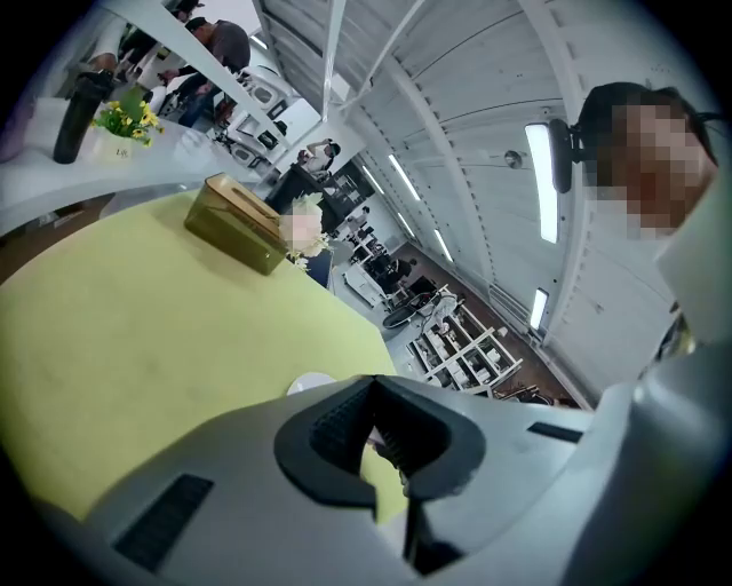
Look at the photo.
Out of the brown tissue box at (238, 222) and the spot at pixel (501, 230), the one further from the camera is the spot at pixel (501, 230).
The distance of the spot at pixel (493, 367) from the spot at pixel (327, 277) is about 403.5 centimeters.
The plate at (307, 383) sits 24.9 centimeters from the camera.
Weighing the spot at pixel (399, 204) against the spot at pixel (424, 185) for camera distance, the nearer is the spot at pixel (424, 185).
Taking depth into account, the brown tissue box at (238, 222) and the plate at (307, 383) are 30.7 centimeters apart.
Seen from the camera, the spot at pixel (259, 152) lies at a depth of 106.5 centimeters.
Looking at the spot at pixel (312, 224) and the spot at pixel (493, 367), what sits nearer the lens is the spot at pixel (312, 224).
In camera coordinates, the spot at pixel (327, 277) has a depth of 84.6 centimeters.
